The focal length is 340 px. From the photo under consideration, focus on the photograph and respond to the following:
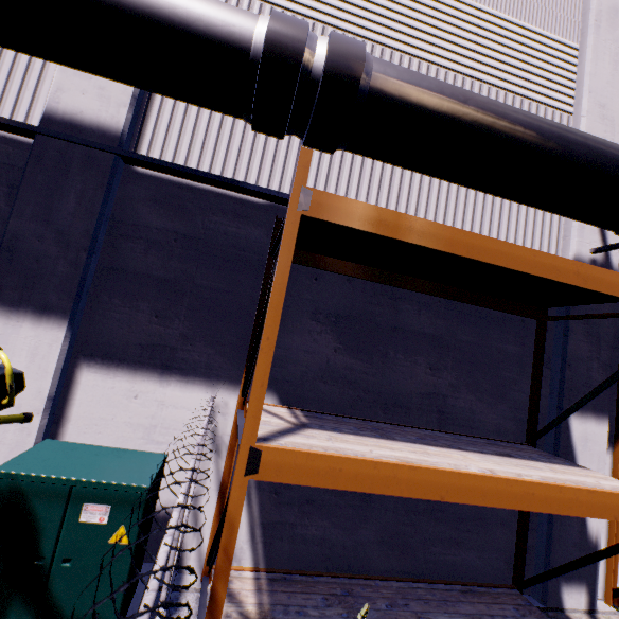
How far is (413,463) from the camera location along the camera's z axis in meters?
3.06

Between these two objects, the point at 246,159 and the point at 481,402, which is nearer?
the point at 246,159

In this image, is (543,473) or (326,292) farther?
(326,292)

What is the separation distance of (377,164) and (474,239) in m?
2.58

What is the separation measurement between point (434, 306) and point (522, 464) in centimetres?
230

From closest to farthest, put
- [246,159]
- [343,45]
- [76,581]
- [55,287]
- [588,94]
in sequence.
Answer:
[76,581] < [343,45] < [55,287] < [246,159] < [588,94]

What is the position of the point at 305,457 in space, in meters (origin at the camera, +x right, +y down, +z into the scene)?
(-0.03, 1.20, 2.79)

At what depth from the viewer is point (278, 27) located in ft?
10.8

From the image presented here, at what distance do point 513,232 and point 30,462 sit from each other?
23.2 ft

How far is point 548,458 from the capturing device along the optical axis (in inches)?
182

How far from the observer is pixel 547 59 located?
20.2ft

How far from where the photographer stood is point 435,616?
4.22 m

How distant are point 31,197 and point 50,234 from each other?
501 mm

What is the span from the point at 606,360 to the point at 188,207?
6.99 metres

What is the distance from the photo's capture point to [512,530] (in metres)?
5.32

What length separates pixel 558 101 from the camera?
613cm

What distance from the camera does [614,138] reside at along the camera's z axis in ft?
19.9

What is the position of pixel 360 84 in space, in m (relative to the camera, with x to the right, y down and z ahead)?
(0.54, -2.39, 3.53)

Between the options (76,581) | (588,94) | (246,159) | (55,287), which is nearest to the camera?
(76,581)

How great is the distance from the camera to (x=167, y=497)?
14.1 feet

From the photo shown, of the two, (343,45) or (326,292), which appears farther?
(326,292)

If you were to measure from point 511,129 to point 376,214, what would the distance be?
2.26 metres

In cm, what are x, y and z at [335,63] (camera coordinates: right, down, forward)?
(26, -252, 339)
